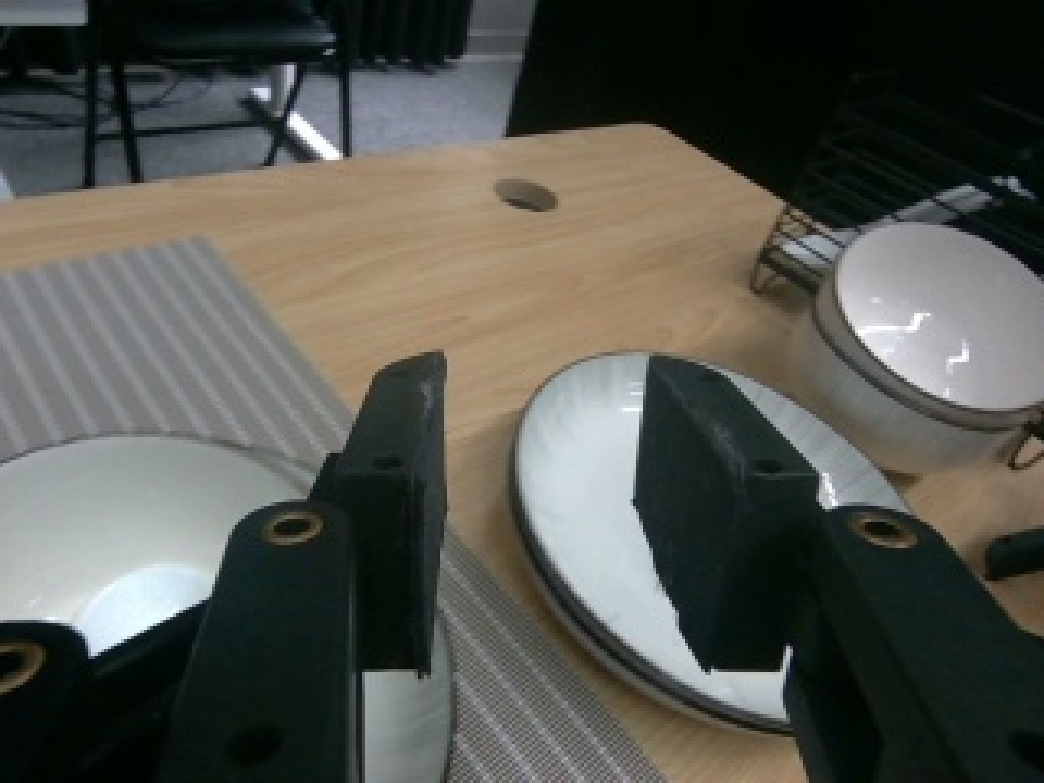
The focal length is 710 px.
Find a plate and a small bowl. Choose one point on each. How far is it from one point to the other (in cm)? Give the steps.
Plate: at (582, 415), depth ≈ 32.6 cm
Small bowl: at (934, 340), depth ≈ 33.6 cm
Offset in the image plane ≈ 17.4 cm
Depth offset = 33.6 - 32.6 = 1.0 cm
Distance = √(offset in the image plane² + depth offset²) = √(17.4² + 1.0²) = 17.4 cm
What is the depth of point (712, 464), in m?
0.08
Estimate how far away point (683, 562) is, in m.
0.09
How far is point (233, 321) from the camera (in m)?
0.36
